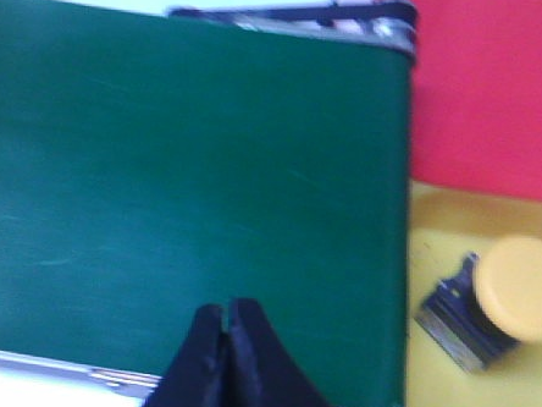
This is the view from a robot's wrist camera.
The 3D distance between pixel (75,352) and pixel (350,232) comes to 11.0cm.
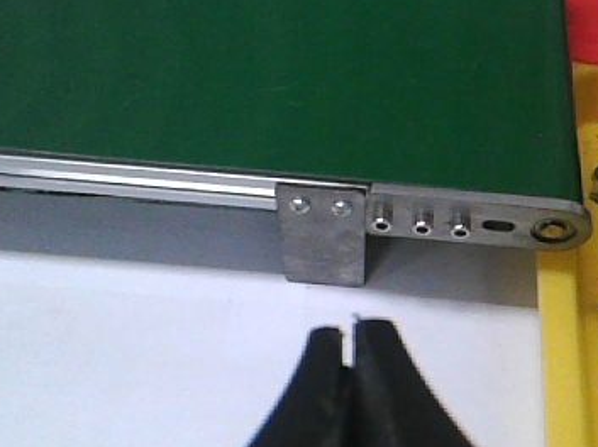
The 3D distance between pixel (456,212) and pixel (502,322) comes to 7.1cm.
